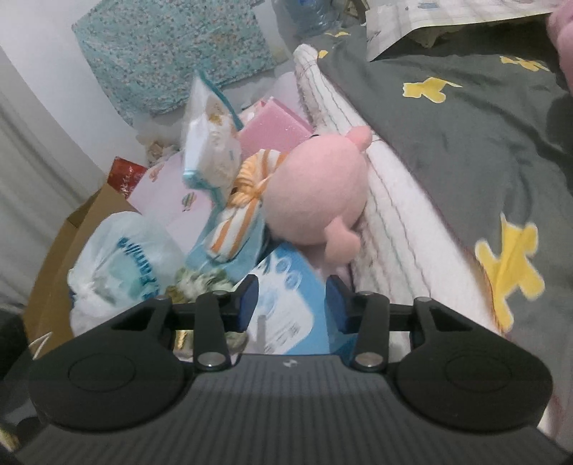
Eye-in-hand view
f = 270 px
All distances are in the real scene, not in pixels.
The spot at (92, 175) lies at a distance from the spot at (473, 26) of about 203.3 centimetres.
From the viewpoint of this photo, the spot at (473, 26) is 24.3 centimetres away.
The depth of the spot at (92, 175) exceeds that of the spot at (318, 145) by 124.4 centimetres.
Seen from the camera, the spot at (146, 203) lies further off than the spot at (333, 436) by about 54.8 centimetres.
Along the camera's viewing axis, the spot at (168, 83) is 162.0 centimetres out.
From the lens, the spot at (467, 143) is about 19.2 centimetres away.
